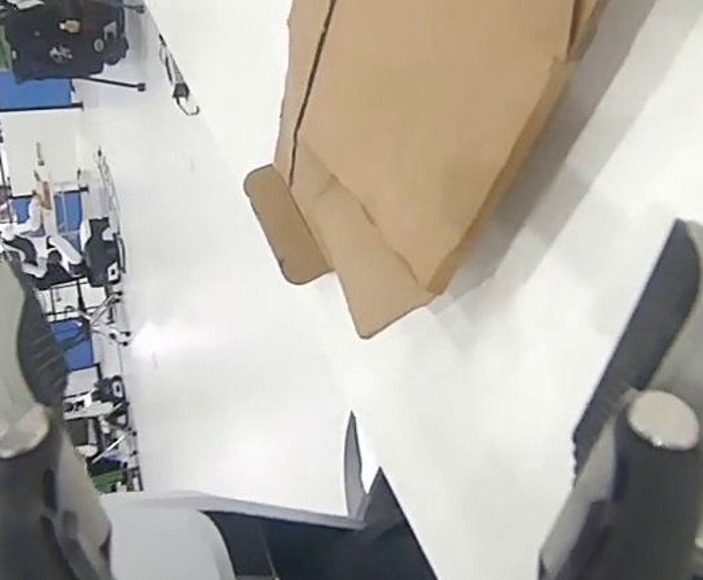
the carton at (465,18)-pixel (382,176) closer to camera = the carton at (465,18)
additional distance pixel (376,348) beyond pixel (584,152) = 10.9 centimeters
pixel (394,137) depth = 18.6 centimeters
